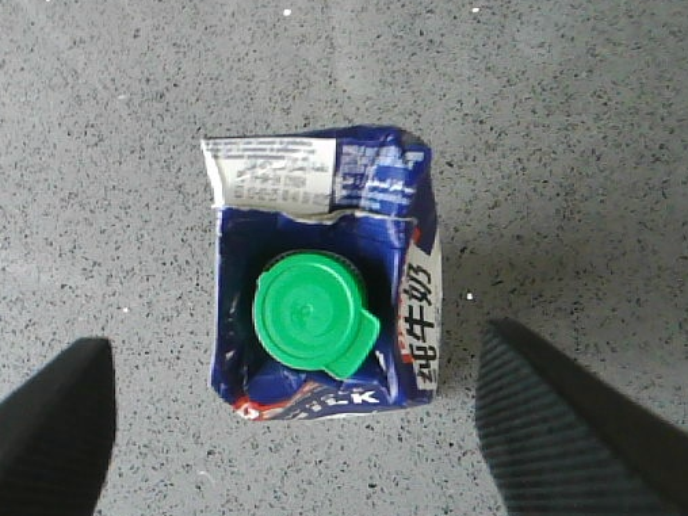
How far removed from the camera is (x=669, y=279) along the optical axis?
0.362 meters

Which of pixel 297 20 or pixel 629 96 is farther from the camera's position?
pixel 297 20

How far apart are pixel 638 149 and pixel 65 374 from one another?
1.171 ft

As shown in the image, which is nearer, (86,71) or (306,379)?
(306,379)

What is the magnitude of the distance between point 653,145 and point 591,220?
0.183 feet

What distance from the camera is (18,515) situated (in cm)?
7.7

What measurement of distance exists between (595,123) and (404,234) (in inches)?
9.90

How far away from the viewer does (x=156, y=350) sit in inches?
15.06

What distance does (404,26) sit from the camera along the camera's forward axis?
1.337 ft

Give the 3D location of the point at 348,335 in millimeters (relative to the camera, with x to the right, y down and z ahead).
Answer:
(1, 20, 174)

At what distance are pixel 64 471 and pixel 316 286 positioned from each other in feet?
0.313

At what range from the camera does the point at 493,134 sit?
0.388 meters

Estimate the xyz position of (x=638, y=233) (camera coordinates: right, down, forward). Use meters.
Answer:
(0.159, -0.014, 0.368)

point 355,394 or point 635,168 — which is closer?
point 355,394

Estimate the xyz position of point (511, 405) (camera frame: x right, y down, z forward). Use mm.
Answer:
(25, 22, 105)

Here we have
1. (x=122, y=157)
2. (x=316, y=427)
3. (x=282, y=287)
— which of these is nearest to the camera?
(x=282, y=287)

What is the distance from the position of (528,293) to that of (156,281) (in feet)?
0.695

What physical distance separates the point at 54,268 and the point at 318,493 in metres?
0.203

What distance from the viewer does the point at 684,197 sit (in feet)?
1.213

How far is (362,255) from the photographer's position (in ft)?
0.622

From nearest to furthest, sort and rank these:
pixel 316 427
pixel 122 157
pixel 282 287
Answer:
pixel 282 287 < pixel 316 427 < pixel 122 157

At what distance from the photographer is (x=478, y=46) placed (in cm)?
40.0

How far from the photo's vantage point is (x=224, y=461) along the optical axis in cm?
36.7
